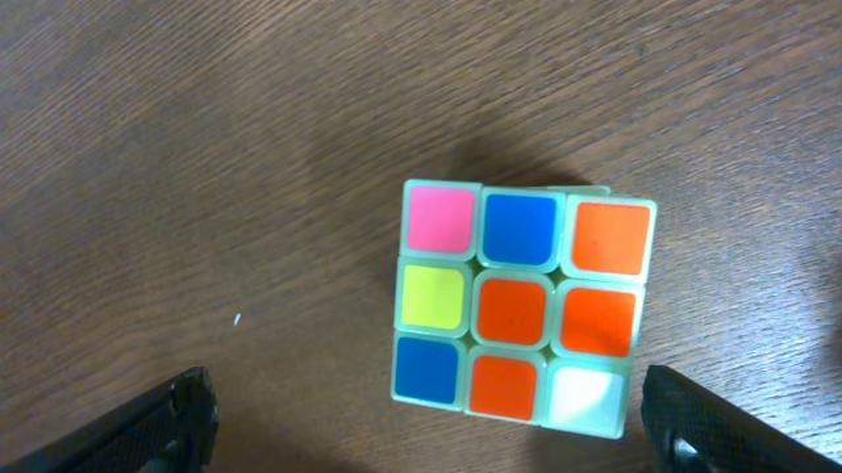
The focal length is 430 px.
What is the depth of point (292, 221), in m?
0.17
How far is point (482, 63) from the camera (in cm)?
14.8
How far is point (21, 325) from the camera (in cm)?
21.3
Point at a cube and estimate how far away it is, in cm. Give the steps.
Position in the image: (440, 217)
Edges: (437, 257), (442, 181)
Span in the image = √((442 − 437)² + (257 − 181)²) = 76 px
Real span ≈ 1.8 cm
Depth = focal length × real span / span in the image = 430 × 1.8 / 76 = 10.2 cm
